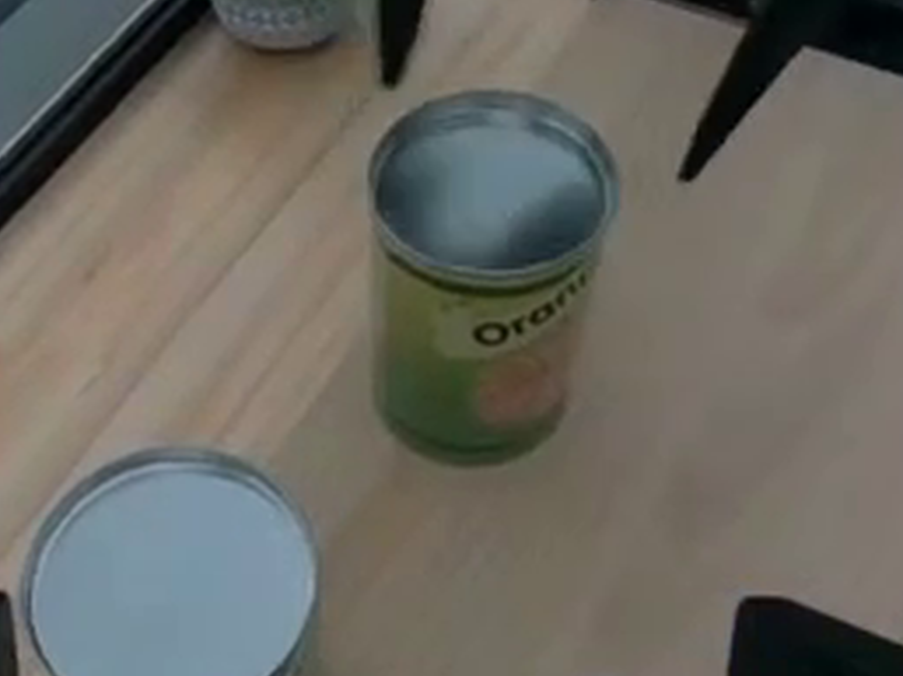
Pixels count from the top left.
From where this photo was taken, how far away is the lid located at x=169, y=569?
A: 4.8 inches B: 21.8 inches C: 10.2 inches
C
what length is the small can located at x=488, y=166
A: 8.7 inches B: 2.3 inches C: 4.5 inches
C
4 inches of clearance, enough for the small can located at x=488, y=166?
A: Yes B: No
A
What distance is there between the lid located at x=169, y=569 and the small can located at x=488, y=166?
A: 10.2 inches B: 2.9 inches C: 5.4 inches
C
